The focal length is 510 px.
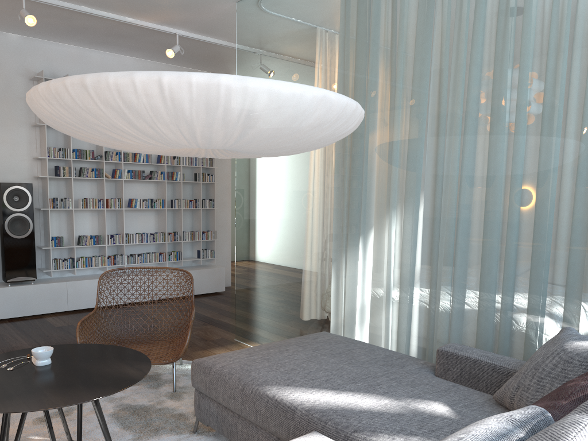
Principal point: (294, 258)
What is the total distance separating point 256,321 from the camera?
13.6ft

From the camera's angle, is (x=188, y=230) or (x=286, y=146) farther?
(x=188, y=230)

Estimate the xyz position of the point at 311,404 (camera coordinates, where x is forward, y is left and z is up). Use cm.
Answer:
(204, -7, -58)

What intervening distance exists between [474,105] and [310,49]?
1.35 metres

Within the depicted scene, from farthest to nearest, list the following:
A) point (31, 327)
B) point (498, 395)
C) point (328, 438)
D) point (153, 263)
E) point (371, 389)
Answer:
point (153, 263) > point (31, 327) > point (371, 389) > point (498, 395) > point (328, 438)

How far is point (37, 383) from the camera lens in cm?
209

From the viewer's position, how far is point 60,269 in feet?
17.5

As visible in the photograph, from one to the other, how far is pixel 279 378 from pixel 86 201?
13.1 feet

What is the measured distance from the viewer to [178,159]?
6072 millimetres

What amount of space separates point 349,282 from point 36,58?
4141mm

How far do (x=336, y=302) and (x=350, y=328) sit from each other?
20 cm

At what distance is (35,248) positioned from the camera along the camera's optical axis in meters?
5.35

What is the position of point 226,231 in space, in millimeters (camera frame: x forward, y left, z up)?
(6856, 911, 364)

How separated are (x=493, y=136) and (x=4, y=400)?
243cm

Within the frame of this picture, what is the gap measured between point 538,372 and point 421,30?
1.91 m

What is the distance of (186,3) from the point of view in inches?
163

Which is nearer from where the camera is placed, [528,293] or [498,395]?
[498,395]

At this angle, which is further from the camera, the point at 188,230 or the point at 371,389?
the point at 188,230

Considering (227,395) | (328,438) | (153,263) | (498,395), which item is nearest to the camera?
(328,438)

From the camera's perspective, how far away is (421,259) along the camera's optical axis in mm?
2875

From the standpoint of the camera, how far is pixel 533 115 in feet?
7.71

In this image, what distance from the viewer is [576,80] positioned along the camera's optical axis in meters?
2.20

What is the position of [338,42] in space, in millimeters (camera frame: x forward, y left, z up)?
(3255, -285, 1384)
